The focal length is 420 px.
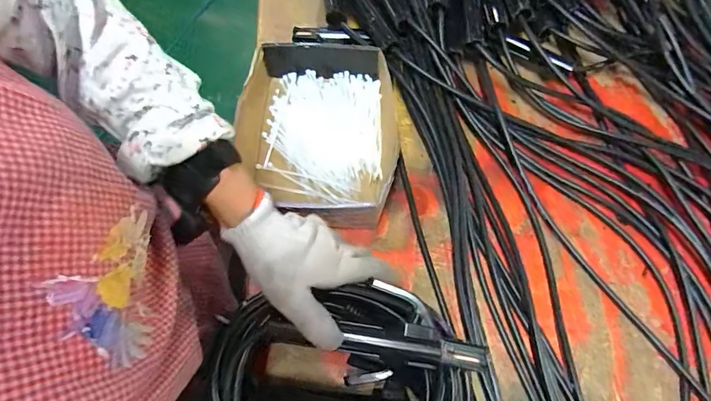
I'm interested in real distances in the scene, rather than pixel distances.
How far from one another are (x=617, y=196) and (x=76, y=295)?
23.39 inches

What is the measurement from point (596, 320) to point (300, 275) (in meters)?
0.369

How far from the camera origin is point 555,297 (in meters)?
0.496

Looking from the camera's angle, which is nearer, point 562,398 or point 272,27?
point 562,398

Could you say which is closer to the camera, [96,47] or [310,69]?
[96,47]

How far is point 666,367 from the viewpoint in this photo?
0.463m

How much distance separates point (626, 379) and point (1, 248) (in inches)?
22.27

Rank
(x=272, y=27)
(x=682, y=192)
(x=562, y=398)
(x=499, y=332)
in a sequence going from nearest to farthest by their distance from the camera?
(x=562, y=398)
(x=499, y=332)
(x=682, y=192)
(x=272, y=27)

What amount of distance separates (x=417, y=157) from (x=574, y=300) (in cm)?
26.9

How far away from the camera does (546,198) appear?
0.554m

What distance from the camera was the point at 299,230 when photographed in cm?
36.8

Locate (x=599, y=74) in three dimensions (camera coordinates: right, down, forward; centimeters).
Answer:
(37.1, -19.1, 63.1)

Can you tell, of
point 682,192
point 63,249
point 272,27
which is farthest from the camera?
point 272,27

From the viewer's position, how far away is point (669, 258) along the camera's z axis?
520mm

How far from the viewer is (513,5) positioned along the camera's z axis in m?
0.600

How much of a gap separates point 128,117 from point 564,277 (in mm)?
495

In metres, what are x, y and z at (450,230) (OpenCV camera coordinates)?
(0.122, 0.039, 0.538)

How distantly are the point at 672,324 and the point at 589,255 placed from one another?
0.382 ft

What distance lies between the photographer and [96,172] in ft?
0.842

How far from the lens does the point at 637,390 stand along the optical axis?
0.457 m

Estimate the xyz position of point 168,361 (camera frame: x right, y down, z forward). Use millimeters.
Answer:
(-128, 111, 294)

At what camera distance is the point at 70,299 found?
0.227 metres

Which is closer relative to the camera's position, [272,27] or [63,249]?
[63,249]
